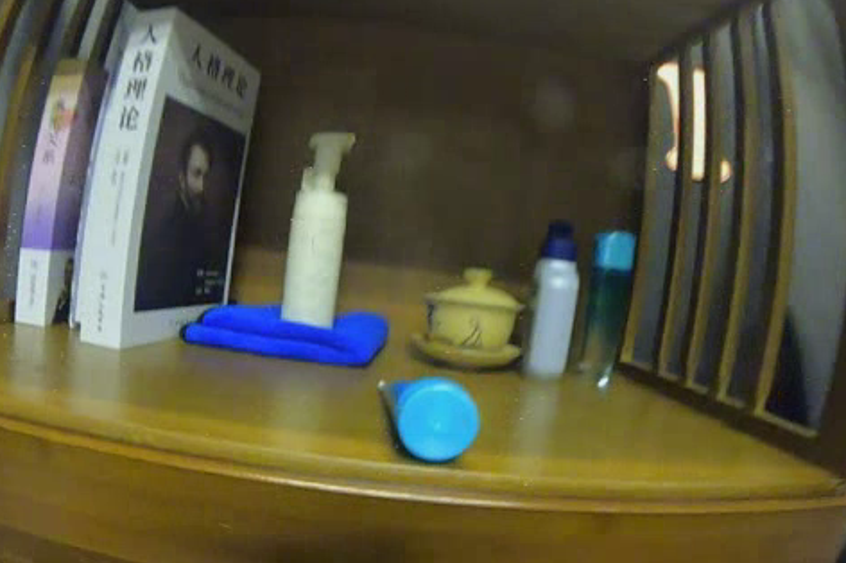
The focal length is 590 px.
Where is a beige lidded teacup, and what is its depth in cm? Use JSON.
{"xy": [474, 316], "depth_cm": 43.8}
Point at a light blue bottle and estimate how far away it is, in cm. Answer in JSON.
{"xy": [431, 416], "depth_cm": 22.4}
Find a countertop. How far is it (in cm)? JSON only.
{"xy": [205, 391], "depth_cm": 29.0}
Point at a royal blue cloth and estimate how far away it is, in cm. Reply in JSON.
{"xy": [285, 336], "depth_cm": 41.6}
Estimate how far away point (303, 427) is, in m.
0.25
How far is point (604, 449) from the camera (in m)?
0.26
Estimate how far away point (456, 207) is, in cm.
55.8
